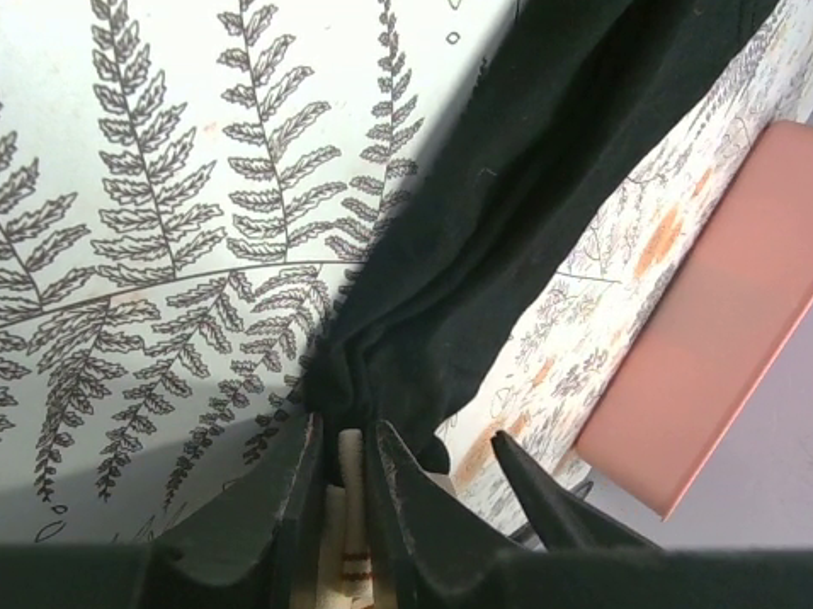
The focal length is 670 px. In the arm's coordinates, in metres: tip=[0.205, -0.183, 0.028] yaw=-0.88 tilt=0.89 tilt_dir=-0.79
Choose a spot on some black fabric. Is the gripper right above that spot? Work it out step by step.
Black fabric: pixel (618, 46)
Spot straight below the gripper: (342, 432)
Error right in the picture ≈ 0.084 m
Error up in the picture ≈ 0.061 m
Picture right, in the arm's axes = (cos(yaw), sin(yaw)) = (cos(-0.88), sin(-0.88)) = (0.637, -0.771)
Picture up, in the arm's axes = (-sin(yaw), cos(yaw)) = (0.771, 0.637)
Move = error right × picture right + error up × picture up = 0.084 × (0.637, -0.771) + 0.061 × (0.771, 0.637) = (0.101, -0.026) m
Target = tip + move = (0.205, -0.183) + (0.101, -0.026) = (0.306, -0.209) m
Length of the move = √(0.101² + (-0.026)²) = 0.104 m
Lined up (within 0.02 m)? 0.104 ≥ 0.02, so no
